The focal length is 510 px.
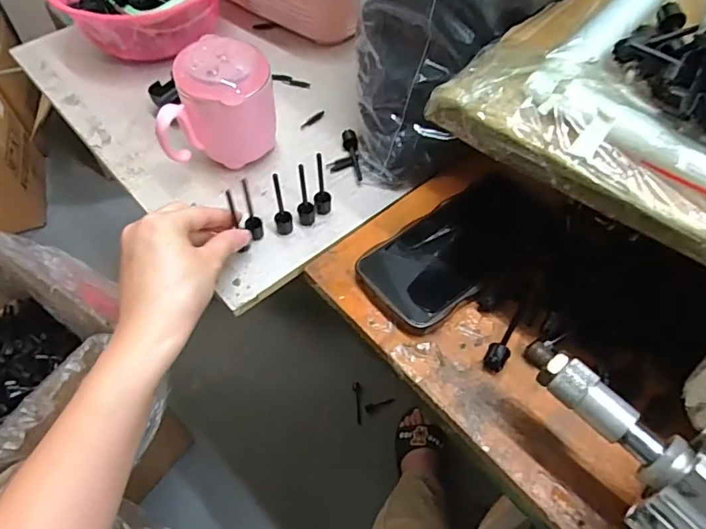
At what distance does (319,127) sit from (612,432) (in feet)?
1.235

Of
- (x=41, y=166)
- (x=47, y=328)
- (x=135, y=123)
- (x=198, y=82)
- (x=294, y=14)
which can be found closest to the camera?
(x=198, y=82)

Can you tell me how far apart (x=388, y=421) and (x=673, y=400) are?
0.755 m

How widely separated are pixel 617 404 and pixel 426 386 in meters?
0.121

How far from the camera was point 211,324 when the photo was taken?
3.643 ft

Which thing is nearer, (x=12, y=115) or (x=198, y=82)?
(x=198, y=82)

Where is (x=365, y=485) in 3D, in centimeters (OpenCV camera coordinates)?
(2.4, 42.9, 98.4)

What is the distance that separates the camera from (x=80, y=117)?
20.67 inches

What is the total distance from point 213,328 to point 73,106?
65.4 centimetres

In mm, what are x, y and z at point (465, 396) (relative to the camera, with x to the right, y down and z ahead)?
(76, 90, 345)

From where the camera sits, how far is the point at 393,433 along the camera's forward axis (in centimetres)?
102.0

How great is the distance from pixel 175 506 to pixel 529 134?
0.961m

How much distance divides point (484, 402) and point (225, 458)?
84.1 centimetres

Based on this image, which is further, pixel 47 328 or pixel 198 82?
pixel 47 328

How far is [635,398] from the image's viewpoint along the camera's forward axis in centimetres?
33.3

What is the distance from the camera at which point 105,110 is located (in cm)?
53.1

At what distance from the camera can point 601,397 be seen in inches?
10.57

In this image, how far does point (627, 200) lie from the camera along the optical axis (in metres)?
0.267

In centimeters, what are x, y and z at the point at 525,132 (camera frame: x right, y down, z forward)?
(9.9, -7.6, 29.4)

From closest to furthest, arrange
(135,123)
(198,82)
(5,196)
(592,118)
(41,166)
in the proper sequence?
(592,118)
(198,82)
(135,123)
(5,196)
(41,166)

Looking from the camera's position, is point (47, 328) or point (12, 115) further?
point (12, 115)

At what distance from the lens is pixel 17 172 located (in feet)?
4.232

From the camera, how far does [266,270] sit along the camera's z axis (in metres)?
0.410
